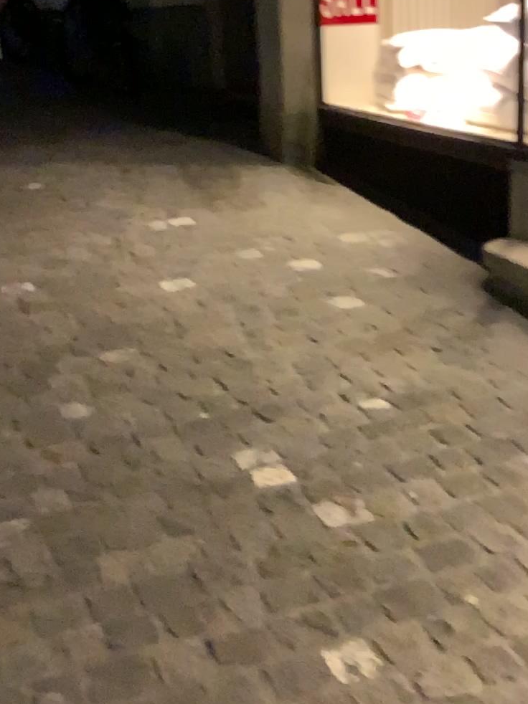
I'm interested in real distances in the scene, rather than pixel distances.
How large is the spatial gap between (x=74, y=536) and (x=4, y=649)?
1.22 feet

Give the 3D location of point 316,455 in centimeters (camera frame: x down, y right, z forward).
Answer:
(23, 12, 260)

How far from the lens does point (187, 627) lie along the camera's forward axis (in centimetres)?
203

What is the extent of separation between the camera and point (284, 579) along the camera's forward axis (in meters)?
2.15

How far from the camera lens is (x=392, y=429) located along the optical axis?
8.88 feet

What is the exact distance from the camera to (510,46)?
4095 millimetres

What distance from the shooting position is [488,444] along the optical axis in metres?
2.60

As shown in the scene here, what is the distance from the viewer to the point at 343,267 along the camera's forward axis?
3929 mm

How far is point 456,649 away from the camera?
6.30ft

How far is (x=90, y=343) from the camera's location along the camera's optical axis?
11.0 feet

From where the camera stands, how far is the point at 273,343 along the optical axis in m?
3.28

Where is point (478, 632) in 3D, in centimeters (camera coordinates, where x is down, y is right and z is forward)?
(48, 37, 196)

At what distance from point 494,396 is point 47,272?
1808 mm

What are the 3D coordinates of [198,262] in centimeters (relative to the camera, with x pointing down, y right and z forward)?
(-32, -23, 406)
